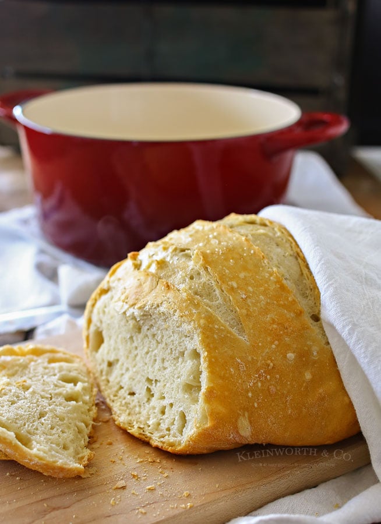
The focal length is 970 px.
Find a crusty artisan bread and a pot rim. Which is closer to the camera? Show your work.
Crusty artisan bread: at (217, 342), depth ≈ 59.3 cm
Pot rim: at (155, 86), depth ≈ 92.8 cm
Depths: 59.3 < 92.8
Closer: crusty artisan bread
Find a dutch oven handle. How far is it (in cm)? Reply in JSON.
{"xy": [307, 131], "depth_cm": 78.5}
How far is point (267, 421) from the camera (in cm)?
59.2
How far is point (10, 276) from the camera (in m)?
0.82
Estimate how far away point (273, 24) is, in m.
1.02
